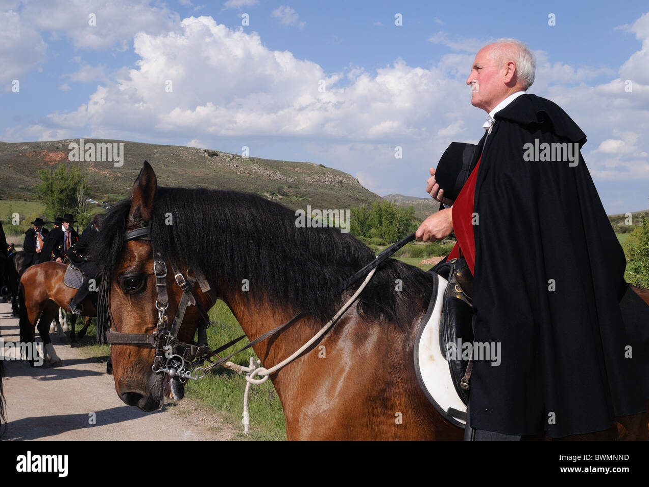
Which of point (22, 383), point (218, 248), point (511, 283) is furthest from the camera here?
point (22, 383)

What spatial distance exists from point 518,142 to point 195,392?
22.5 feet

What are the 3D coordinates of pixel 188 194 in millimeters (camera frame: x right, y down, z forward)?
(-821, -295, 2772)

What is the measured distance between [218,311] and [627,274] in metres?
10.1

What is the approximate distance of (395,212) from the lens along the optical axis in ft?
175

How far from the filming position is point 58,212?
35.2m

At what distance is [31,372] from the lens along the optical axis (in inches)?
367

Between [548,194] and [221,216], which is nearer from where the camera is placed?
[548,194]

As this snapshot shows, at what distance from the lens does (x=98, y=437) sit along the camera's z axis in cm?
606

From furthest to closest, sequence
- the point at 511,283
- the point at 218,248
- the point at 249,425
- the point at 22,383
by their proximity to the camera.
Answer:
the point at 22,383 → the point at 249,425 → the point at 218,248 → the point at 511,283

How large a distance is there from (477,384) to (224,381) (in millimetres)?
6416

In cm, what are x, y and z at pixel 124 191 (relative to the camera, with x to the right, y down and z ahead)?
(-2843, -734, 6551)

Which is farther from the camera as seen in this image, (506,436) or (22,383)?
(22,383)

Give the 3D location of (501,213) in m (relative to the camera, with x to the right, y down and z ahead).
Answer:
(0.85, -0.14, 2.22)

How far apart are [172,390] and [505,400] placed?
1871mm

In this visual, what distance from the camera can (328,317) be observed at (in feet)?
8.75

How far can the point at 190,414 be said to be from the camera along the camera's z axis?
22.4 feet

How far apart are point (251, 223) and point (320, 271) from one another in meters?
0.50

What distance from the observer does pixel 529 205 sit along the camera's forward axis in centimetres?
222

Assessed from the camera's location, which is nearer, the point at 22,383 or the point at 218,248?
the point at 218,248

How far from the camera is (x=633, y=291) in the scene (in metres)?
2.65

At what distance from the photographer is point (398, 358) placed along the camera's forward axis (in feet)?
8.29
